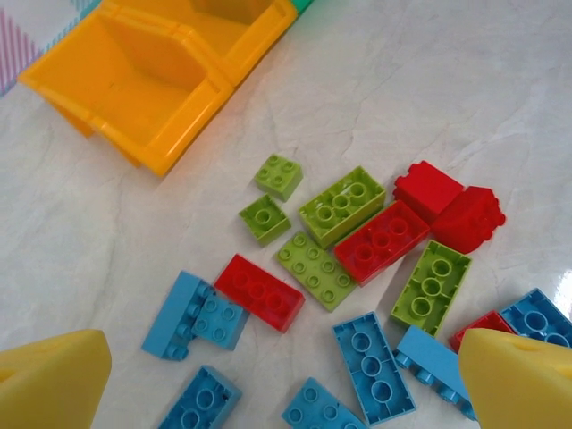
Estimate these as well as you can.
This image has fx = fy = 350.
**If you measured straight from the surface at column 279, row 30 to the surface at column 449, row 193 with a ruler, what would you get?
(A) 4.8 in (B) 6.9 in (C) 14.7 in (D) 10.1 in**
D

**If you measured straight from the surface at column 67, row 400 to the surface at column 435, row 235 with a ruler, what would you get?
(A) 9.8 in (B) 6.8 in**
A

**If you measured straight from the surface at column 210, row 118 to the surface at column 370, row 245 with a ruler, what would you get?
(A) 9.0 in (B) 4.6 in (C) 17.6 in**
A

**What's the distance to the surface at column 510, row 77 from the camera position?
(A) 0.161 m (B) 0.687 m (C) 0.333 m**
C

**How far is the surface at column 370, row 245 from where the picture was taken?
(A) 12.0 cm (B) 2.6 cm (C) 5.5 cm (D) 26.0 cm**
D

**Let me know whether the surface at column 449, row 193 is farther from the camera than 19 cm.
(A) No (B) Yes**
B

